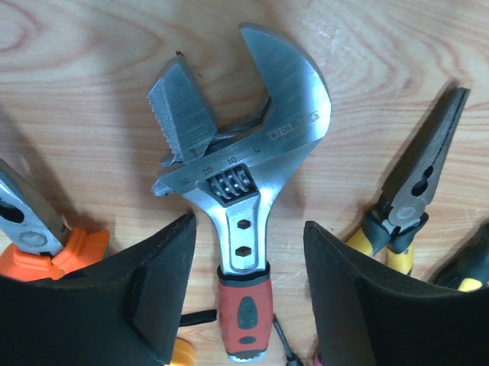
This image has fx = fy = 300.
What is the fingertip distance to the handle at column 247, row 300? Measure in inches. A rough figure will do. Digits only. 2
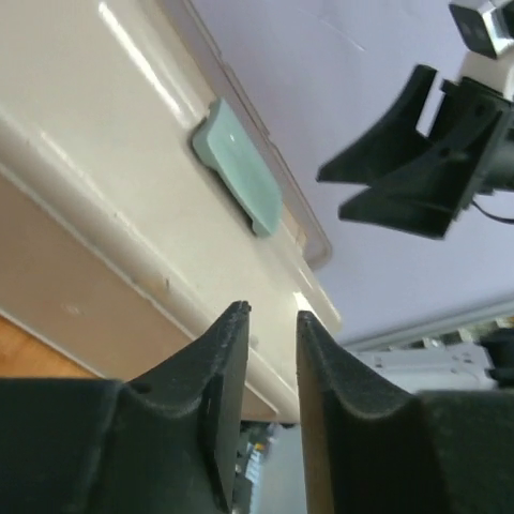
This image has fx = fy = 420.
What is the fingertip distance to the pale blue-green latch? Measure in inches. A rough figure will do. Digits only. 6
